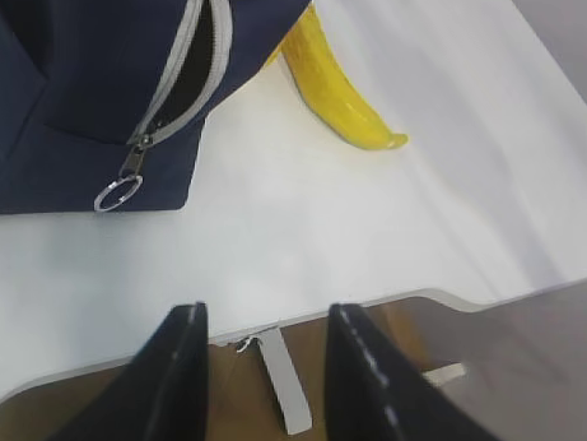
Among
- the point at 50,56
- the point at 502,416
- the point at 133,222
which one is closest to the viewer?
the point at 50,56

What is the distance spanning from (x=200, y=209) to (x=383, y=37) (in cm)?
34.3

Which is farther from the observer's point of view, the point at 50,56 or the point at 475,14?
the point at 475,14

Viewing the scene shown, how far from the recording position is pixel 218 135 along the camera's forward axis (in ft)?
1.532

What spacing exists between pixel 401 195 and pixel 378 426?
18.70 inches

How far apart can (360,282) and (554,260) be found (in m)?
0.245

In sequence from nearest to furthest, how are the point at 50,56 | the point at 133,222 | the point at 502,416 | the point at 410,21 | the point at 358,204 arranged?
1. the point at 50,56
2. the point at 133,222
3. the point at 358,204
4. the point at 410,21
5. the point at 502,416

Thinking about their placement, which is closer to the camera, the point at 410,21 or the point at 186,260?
the point at 186,260

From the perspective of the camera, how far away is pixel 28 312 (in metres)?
0.331

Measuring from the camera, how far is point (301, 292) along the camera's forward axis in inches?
17.14

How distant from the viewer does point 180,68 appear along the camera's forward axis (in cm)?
27.7

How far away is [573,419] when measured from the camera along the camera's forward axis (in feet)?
3.764

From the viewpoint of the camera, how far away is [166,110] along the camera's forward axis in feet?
0.959

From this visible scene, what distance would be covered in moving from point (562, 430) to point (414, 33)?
815 millimetres

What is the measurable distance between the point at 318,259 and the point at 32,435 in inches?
31.69

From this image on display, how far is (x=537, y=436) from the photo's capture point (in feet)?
3.961

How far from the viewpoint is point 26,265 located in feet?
1.121

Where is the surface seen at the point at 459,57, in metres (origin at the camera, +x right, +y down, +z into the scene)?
(0.190, -0.187, 0.726)

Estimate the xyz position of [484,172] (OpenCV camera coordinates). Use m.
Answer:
(0.188, -0.048, 0.632)

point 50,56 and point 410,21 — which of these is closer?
point 50,56

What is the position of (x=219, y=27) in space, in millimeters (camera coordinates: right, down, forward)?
(-32, -84, 266)

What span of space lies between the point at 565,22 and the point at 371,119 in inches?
26.45

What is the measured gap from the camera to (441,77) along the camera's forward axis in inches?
26.92
